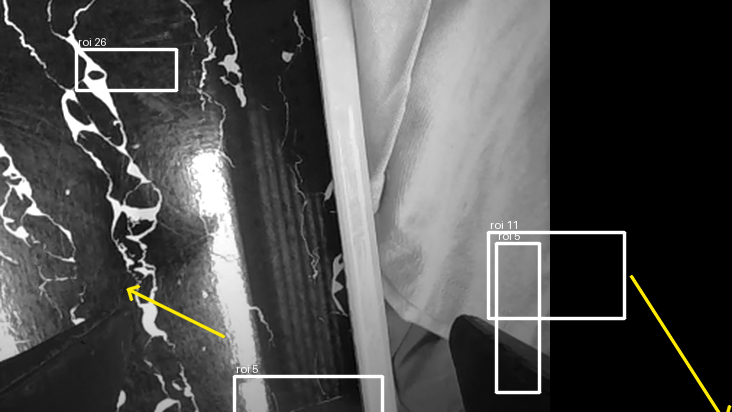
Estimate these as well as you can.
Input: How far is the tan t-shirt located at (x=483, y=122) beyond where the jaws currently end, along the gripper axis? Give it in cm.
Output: 14.5 cm
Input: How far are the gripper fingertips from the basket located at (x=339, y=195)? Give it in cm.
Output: 7.7 cm
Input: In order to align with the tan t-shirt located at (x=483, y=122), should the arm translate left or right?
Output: right
